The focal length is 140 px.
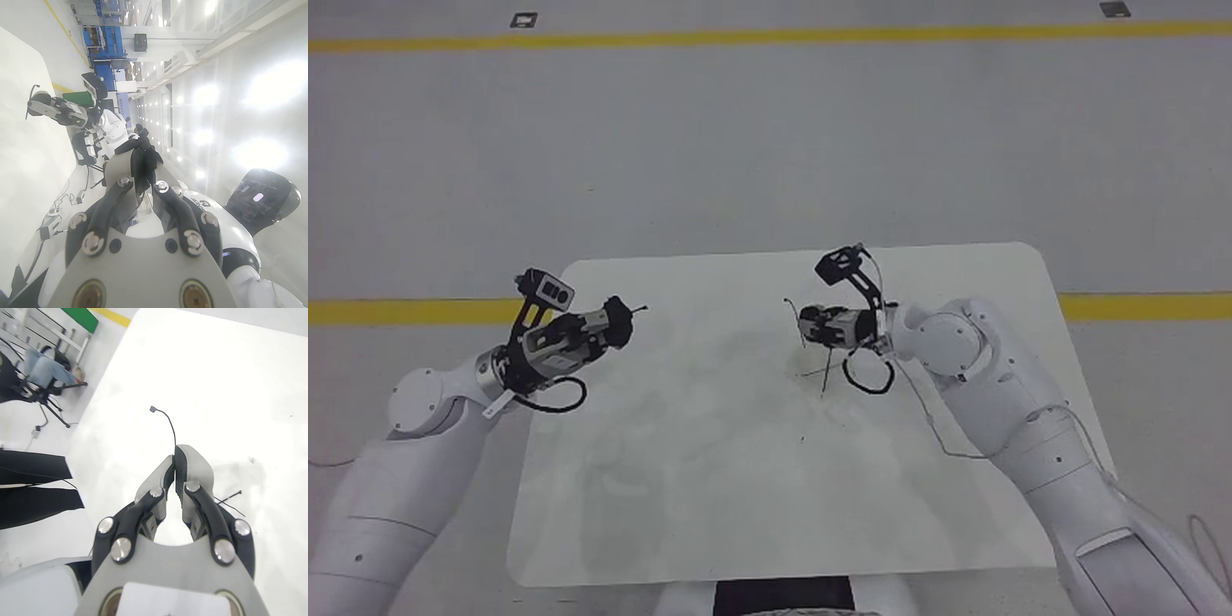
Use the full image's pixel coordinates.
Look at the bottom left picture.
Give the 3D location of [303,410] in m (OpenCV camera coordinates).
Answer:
(0.203, -0.069, 0.152)

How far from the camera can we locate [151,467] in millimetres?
311

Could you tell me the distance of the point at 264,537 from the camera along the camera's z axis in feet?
0.57

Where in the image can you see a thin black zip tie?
(153, 409)

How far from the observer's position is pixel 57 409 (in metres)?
2.47

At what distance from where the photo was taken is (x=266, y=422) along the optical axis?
17.7 centimetres

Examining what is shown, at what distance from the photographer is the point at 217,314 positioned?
0.88m

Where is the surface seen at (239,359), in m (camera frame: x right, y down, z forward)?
(0.150, -0.180, 0.205)

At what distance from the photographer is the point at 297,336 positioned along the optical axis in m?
0.16

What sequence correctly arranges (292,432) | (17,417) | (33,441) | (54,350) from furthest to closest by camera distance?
1. (17,417)
2. (33,441)
3. (54,350)
4. (292,432)

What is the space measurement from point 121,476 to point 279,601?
350 millimetres

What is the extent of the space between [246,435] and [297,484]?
3.60 inches

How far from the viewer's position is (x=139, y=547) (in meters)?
0.06

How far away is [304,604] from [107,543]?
0.25 metres

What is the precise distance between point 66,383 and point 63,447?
90.5 cm

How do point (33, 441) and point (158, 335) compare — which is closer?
point (158, 335)

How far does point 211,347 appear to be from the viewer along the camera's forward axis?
23.9 cm

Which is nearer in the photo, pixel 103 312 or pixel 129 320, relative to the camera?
pixel 129 320
